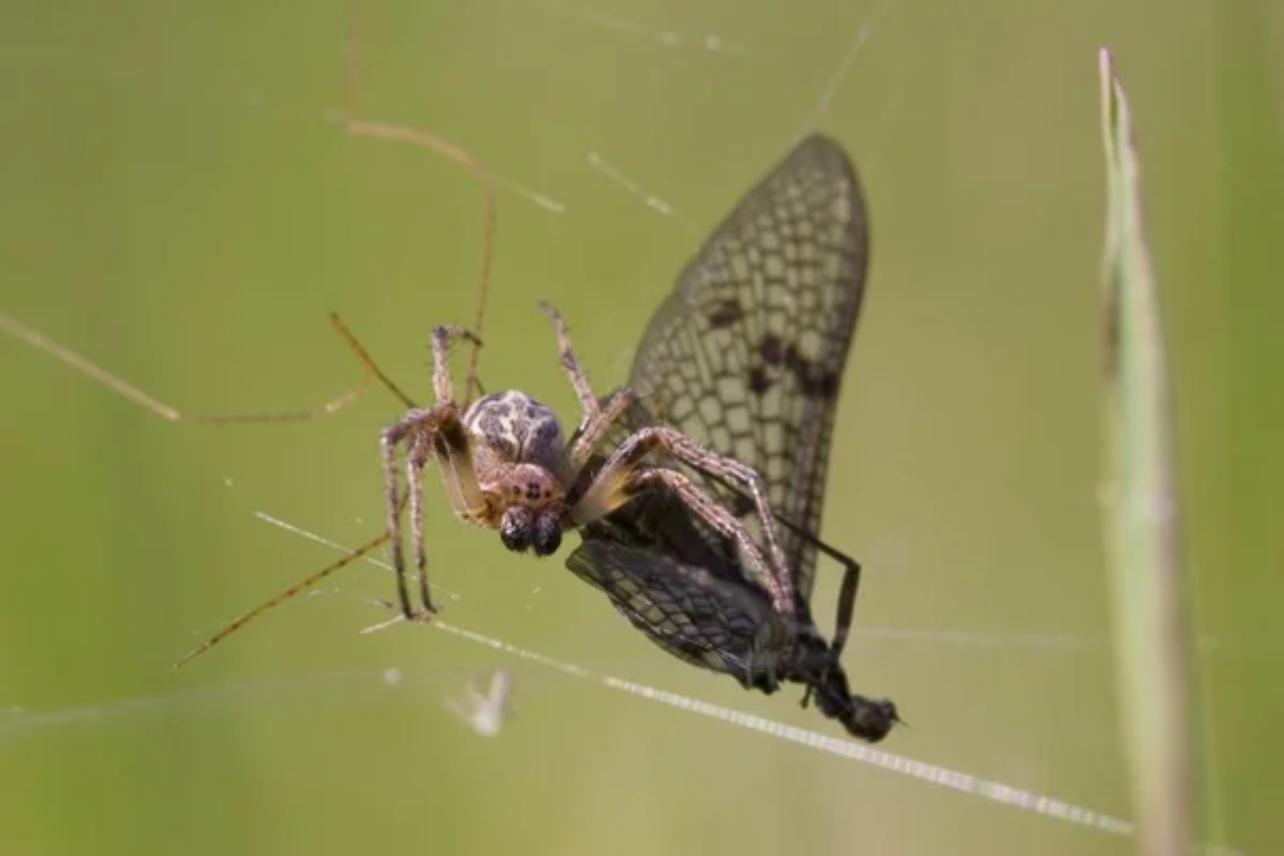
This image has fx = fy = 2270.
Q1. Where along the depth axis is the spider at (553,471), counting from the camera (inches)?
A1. 2.7 inches

